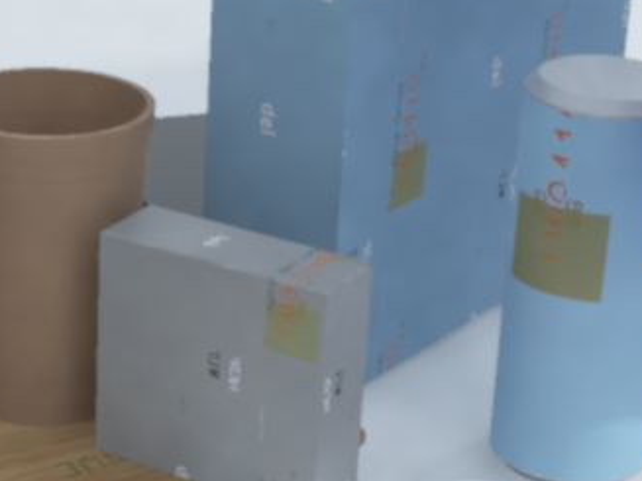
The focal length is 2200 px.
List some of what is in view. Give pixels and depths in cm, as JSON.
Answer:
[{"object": "cup", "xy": [38, 226], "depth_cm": 70.3}]

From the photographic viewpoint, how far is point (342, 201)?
2.417 ft

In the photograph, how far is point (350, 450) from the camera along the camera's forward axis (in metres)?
0.704

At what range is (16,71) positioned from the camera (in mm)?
750

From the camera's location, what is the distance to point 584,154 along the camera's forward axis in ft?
2.231

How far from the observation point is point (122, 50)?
1.138 meters

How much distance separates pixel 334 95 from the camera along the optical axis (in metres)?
0.724

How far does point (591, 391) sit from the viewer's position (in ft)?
2.325

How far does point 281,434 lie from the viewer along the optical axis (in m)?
0.686
